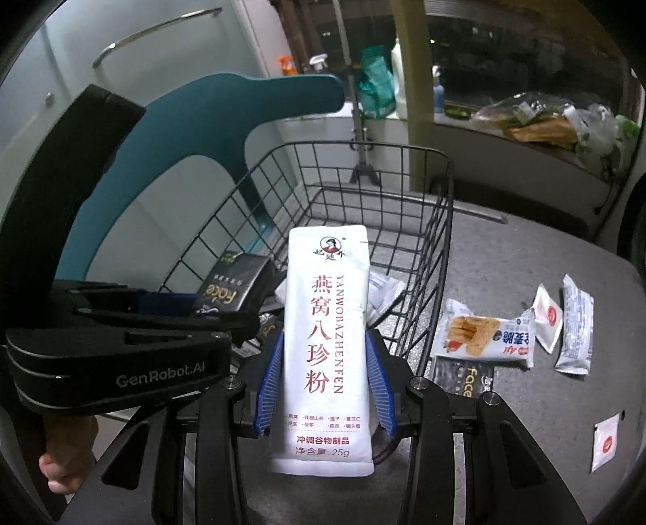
Is the spot at pixel (260, 473) located more distant from the camera compared to the spot at pixel (351, 215)? no
How far from the camera would you say the spot at pixel (225, 406) is? approximately 6.6 centimeters
Quick sanity check: the spot at pixel (278, 116) more than 13 centimeters out from the camera? yes
Compare the depth of the spot at pixel (220, 236) and the spot at pixel (184, 408). Which is farther? the spot at pixel (220, 236)
Where along the depth axis is the spot at pixel (311, 98), counting from the camera? approximately 29.1 centimeters
How far is the spot at pixel (184, 408) from the spot at pixel (260, 473)? approximately 19.6 centimeters
